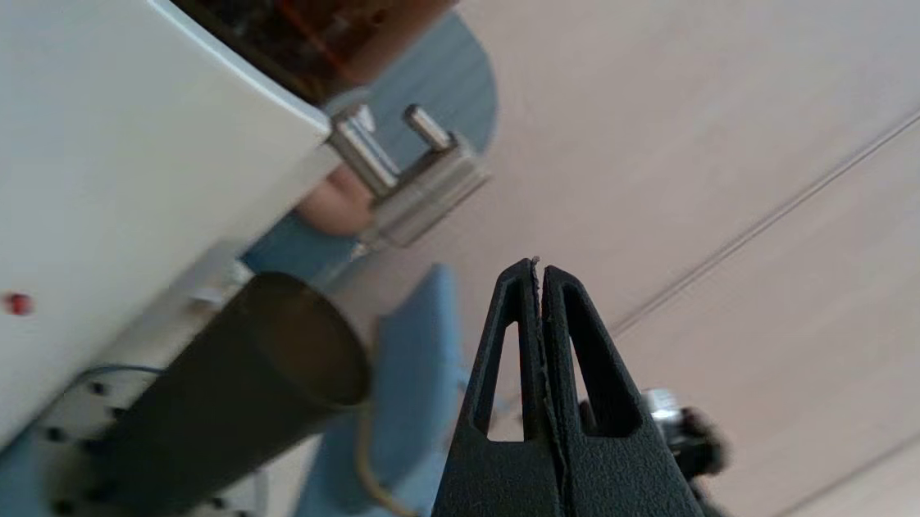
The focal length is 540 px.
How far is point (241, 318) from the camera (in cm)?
23.7
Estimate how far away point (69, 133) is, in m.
0.15
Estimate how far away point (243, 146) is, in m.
0.18
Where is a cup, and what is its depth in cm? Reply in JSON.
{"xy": [230, 394], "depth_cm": 23.2}
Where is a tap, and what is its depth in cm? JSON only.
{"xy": [417, 185], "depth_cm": 22.2}
